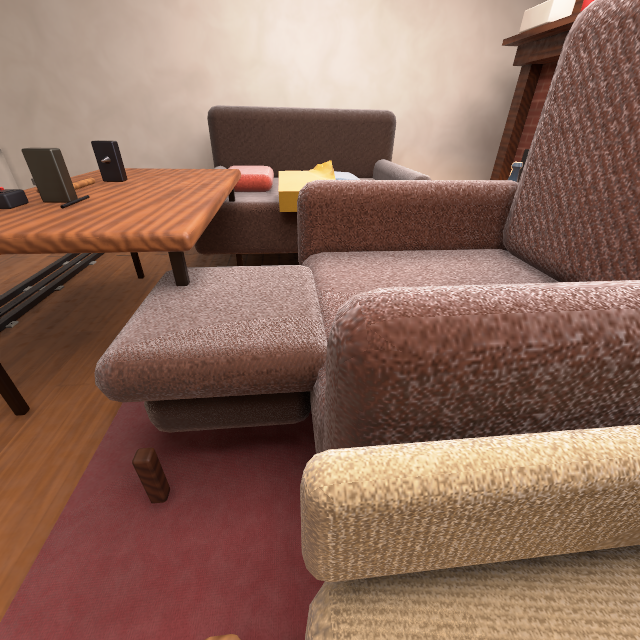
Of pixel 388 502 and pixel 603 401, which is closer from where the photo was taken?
pixel 388 502

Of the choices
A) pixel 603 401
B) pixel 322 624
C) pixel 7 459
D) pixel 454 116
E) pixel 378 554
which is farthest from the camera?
pixel 454 116

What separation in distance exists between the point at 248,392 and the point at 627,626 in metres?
0.717

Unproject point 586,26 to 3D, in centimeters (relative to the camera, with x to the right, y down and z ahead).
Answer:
(80.3, -88.4, 96.1)

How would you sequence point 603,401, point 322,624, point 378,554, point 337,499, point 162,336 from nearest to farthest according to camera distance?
point 337,499 < point 378,554 < point 322,624 < point 603,401 < point 162,336

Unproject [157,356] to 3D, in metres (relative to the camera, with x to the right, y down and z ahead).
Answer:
(-0.382, 0.086, 0.751)

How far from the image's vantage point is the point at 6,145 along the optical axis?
312.8 cm

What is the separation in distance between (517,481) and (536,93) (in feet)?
11.595

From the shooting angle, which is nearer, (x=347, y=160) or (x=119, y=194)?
(x=119, y=194)

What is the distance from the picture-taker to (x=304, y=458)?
1119mm

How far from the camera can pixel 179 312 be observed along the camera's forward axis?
2.979ft

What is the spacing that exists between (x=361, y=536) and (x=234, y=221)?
2130 mm

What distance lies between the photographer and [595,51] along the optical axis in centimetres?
93.5

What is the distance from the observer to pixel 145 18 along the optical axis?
276.1 cm

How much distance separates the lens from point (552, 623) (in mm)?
408

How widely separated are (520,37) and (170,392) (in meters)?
3.448

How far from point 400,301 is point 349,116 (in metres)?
3.036

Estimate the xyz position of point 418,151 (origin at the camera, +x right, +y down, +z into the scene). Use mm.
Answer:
(1094, -1872, 3546)

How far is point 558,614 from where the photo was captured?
416mm

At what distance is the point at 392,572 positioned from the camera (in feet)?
1.321

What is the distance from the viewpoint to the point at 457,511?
0.336 m

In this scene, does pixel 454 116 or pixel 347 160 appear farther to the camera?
pixel 454 116

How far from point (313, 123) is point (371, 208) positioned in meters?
2.069
